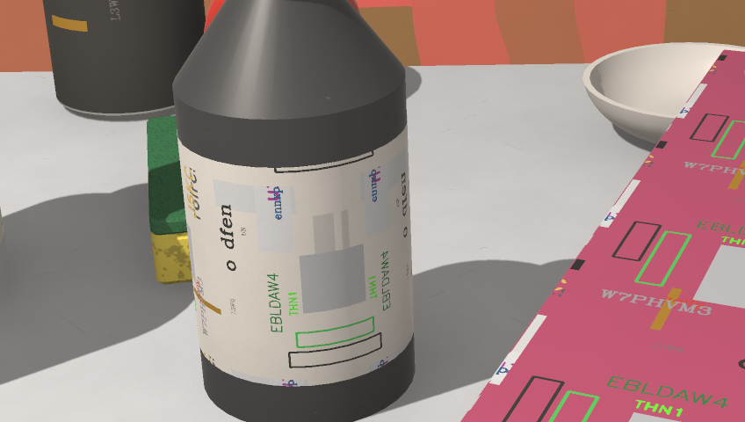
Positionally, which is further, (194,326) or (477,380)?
(194,326)

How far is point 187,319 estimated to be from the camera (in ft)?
1.60

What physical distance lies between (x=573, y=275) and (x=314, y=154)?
7.6cm

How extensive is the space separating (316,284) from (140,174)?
8.61 inches

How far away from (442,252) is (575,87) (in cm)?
18.3

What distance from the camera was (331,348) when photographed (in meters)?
0.41

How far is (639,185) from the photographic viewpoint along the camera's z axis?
431 millimetres

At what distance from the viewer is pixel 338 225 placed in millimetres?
397

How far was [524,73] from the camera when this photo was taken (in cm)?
69.7

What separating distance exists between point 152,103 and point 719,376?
1.253ft

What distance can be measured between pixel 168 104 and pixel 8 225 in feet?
0.40

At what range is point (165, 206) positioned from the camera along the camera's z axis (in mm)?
509

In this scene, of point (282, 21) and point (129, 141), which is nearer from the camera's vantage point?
point (282, 21)

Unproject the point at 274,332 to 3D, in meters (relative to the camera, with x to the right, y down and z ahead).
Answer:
(-0.028, 0.035, 0.410)

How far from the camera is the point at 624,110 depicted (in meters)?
0.58

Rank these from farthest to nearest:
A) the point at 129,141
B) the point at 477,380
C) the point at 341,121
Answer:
the point at 129,141 → the point at 477,380 → the point at 341,121

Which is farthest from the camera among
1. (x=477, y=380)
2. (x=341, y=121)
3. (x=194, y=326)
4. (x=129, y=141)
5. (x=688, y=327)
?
(x=129, y=141)

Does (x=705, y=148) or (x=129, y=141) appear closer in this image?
(x=705, y=148)

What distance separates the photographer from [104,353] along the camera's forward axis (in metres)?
0.47

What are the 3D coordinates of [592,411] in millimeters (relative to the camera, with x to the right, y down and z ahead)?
(49, 45, 320)

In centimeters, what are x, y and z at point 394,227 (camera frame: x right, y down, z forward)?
(0.6, 0.5, 41.3)

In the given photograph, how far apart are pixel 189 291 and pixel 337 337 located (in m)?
0.11

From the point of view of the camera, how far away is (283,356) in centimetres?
41.2
